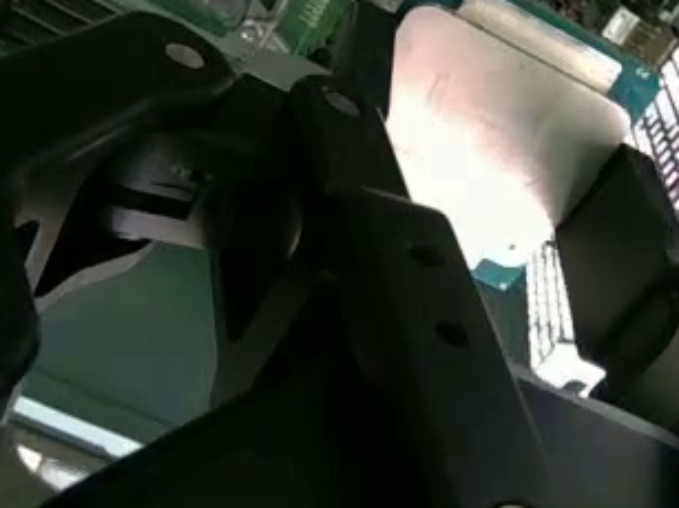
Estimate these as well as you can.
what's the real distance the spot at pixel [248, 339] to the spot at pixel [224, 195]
0.8 inches.
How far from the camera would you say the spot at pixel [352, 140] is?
4.2 inches.
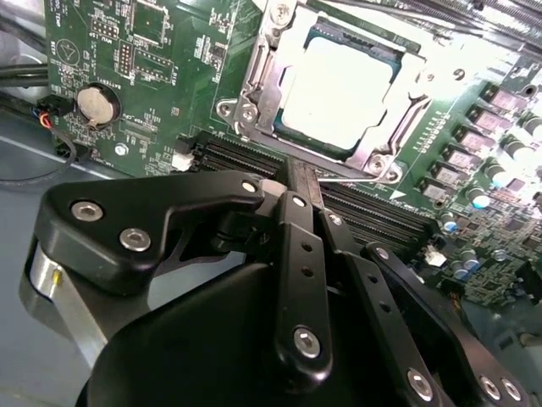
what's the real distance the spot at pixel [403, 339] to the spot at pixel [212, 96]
5.5 inches.
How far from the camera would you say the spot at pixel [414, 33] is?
5.5 inches.
